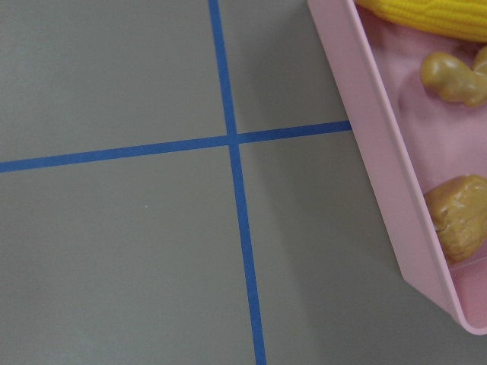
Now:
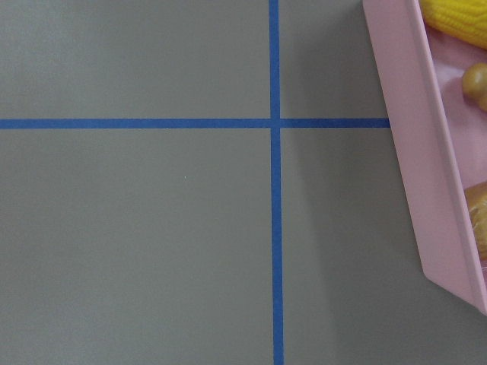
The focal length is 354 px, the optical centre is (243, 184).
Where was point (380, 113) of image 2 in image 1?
[339, 116]
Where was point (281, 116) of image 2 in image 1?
[238, 131]
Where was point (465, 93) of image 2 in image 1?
[425, 86]
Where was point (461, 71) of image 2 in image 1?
[419, 63]
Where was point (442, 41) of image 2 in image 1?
[396, 33]
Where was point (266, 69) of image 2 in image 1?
[217, 84]
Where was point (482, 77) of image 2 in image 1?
[439, 67]
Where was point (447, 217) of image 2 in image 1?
[414, 224]
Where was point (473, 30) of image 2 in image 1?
[425, 19]
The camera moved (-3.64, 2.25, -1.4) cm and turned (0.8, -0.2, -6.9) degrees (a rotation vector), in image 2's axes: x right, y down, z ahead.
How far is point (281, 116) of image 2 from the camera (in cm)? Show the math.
Same point in image 1: (238, 131)
Lens distortion: small
Corrected for the turn = (238, 131) rotated by (-0.8, 0.2, 6.9) degrees = (245, 136)
Parallax in x = 245 - 281 = -36 px
Pixels from centre = 245 - 243 = 2 px
Depth = (focal length * move right - pixels from centre * move ahead) / parallax = (354 * (-3.64) - 2 * (-1.4)) / (-36) = (-1288.56 - (-2.8)) / (-36) = -1285.76 / (-36) = 35.7 cm
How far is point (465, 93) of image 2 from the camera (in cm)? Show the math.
Same point in image 1: (425, 86)
Lens distortion: small
Corrected for the turn = (425, 86) rotated by (-0.8, 0.2, 6.9) degrees = (436, 114)
Parallax in x = 436 - 465 = -29 px
Pixels from centre = 436 - 243 = 193 px
Depth = (focal length * move right - pixels from centre * move ahead) / parallax = (354 * (-3.64) - 193 * (-1.4)) / (-29) = (-1288.56 - (-270.2)) / (-29) = -1018.36 / (-29) = 35.1 cm
